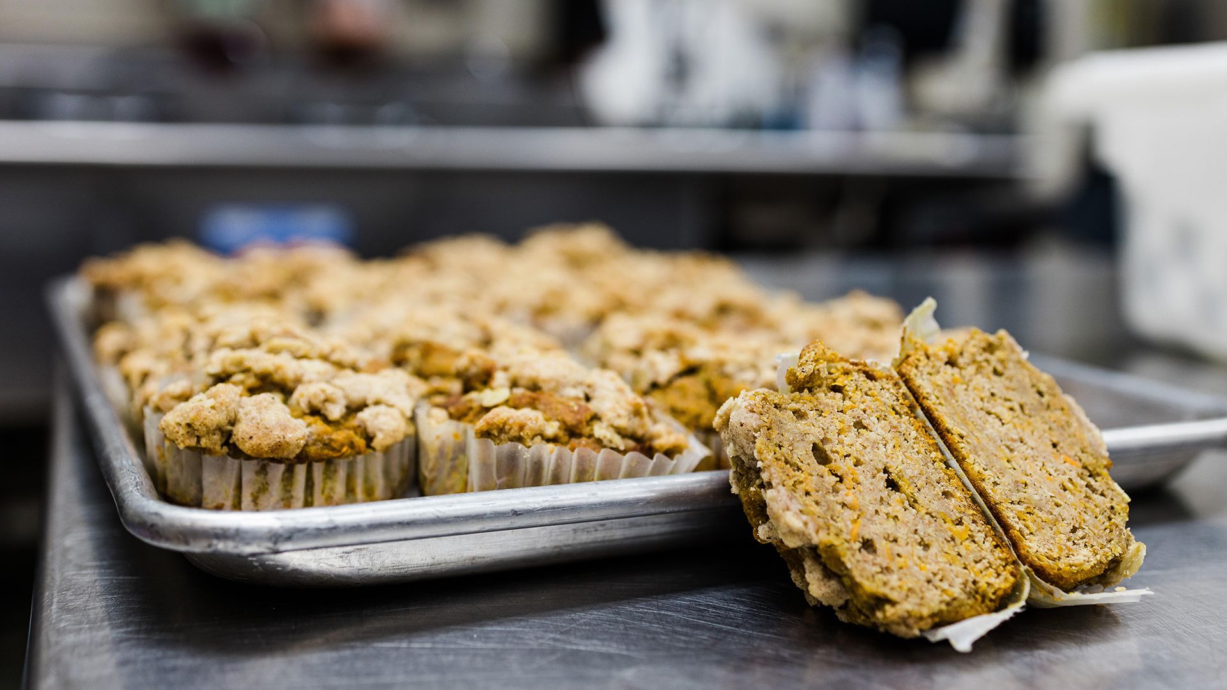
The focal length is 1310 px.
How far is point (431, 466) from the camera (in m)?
0.34
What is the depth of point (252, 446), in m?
0.32
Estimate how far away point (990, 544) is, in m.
0.30
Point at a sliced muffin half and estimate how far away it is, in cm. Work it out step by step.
Pixel: (863, 499)
Edges: (760, 391), (973, 614)
Apparent size = √((973 − 760)² + (614 − 391)²) = 308 px
Actual size ≈ 7.0 cm
Depth = focal length × actual size / apparent size = 1310 × 7.0 / 308 = 29.8 cm
